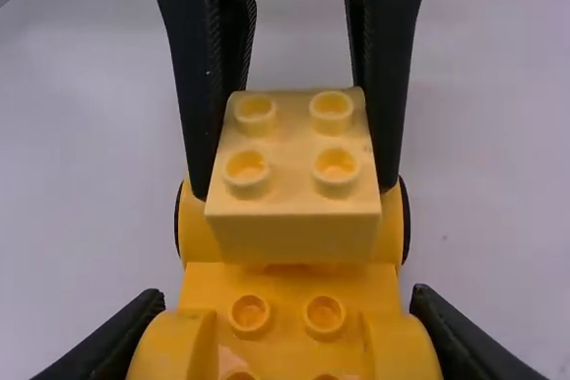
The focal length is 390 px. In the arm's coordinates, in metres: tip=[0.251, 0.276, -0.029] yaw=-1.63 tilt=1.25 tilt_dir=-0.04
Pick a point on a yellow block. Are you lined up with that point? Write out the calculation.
Yellow block: pixel (292, 198)
Spot straight below the gripper: (284, 309)
Error right in the picture ~ 0.005 m
Error up in the picture ~ 0.004 m
Picture right, in the arm's axes = (cos(yaw), sin(yaw)) = (cos(-1.63), sin(-1.63)) = (-0.059, -0.998)
Picture up, in the arm's axes = (-sin(yaw), cos(yaw)) = (0.998, -0.059)
Move = error right * picture right + error up * picture up = 0.005 * (-0.059, -0.998) + 0.004 * (0.998, -0.059) = (0.004, -0.005) m
Target = tip + move = (0.251, 0.276) + (0.004, -0.005) = (0.255, 0.271) m
Distance to move = sqrt(0.004**2 + (-0.005)**2) = 0.006 m
Lined up (within 0.02 m)? 0.006 < 0.02, so yes
